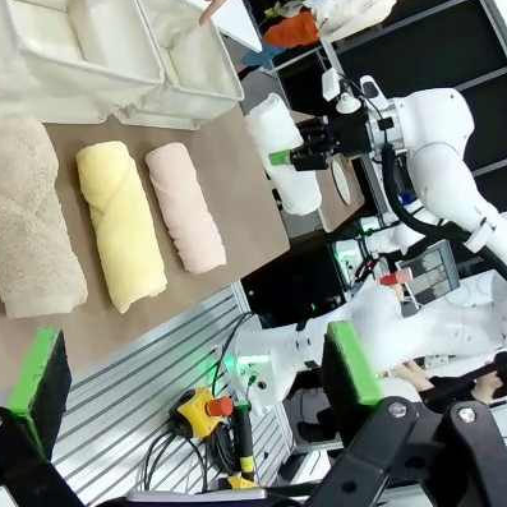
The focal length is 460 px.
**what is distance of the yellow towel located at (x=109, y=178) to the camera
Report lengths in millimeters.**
approximately 585 mm

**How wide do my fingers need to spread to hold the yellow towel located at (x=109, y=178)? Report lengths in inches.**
approximately 2.9 in

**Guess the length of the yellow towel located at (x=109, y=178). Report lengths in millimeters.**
approximately 204 mm

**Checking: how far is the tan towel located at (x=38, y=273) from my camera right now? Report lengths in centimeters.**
approximately 42.1 cm

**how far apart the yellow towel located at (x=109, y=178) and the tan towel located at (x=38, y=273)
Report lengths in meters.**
approximately 0.196 m

